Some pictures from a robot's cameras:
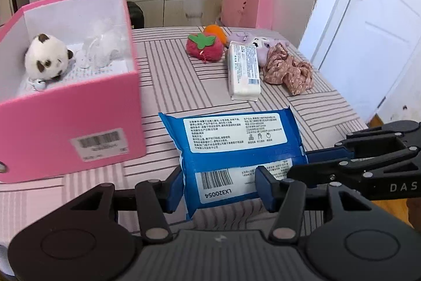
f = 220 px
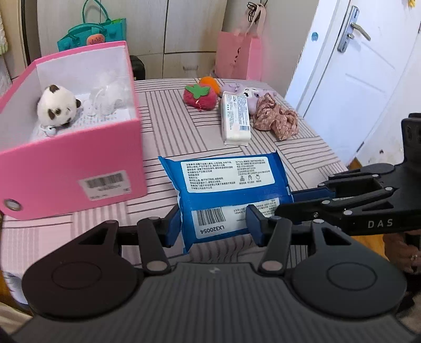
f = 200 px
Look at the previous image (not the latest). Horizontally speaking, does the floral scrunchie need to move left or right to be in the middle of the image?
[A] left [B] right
A
